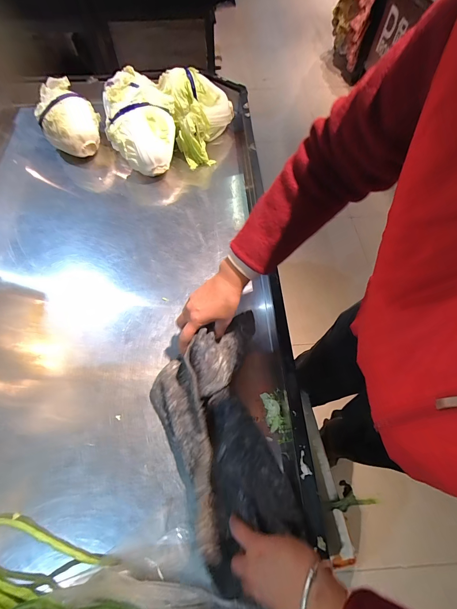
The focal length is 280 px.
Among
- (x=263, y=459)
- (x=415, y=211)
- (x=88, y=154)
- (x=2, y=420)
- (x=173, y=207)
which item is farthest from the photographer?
(x=88, y=154)

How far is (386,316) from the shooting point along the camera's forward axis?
0.222 metres

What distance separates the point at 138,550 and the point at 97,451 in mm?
147

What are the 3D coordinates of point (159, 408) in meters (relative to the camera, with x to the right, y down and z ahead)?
(-0.113, 0.171, 0.453)

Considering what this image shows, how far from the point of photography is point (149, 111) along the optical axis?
26.91 inches

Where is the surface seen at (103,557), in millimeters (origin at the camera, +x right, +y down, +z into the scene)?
(-168, 339, 371)

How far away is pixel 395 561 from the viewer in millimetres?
964

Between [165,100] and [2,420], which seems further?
[165,100]

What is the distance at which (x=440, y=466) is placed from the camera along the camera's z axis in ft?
0.625

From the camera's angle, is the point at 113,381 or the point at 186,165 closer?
the point at 113,381

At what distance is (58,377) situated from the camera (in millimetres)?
487

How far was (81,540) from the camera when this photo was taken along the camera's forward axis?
0.384 metres

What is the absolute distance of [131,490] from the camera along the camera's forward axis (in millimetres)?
414

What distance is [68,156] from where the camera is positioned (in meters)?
0.792

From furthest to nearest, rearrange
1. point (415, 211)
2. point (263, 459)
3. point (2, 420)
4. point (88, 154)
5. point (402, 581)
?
point (402, 581)
point (88, 154)
point (2, 420)
point (263, 459)
point (415, 211)

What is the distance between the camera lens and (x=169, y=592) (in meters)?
0.310

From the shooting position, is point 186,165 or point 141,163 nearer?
point 141,163

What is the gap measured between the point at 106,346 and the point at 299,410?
0.365m

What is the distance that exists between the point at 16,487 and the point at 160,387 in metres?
0.256

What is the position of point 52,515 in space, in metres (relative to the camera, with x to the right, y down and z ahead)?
(-0.256, 0.306, 0.402)

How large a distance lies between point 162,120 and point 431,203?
2.416ft

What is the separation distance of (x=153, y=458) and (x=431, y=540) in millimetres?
1207

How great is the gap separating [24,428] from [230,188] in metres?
0.690
